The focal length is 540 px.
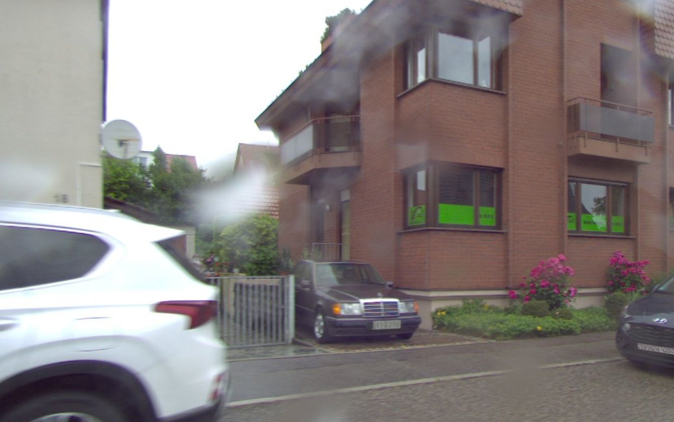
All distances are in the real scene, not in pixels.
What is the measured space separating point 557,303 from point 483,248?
193 cm

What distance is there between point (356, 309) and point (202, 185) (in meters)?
16.8

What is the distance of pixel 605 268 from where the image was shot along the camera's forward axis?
503 inches

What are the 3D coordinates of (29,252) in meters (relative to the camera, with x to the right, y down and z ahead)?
(-1.65, 0.23, 3.09)

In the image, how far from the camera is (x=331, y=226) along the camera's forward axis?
16.0m

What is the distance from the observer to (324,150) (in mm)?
17990

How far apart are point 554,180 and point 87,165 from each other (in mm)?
9721

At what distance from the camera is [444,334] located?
34.1 feet

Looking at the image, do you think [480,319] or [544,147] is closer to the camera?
[480,319]

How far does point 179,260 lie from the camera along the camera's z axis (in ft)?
11.2

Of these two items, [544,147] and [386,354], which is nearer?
[386,354]

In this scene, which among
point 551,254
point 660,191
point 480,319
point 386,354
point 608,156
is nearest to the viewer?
point 386,354

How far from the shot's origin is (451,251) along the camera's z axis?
11.2m

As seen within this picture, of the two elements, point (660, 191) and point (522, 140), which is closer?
point (522, 140)

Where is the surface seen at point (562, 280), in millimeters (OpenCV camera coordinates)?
(4971, 1448, 11260)

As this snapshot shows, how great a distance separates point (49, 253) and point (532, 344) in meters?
7.17

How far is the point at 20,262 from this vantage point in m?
3.12

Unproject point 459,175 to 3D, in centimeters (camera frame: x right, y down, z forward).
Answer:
(371, -104, 1599)

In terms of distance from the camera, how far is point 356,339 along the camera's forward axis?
8726 millimetres

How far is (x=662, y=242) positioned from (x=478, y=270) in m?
6.19

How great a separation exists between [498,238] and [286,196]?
10.2 meters

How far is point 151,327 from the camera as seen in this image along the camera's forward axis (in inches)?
125

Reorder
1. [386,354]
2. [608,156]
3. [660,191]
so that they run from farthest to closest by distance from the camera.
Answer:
[660,191]
[608,156]
[386,354]
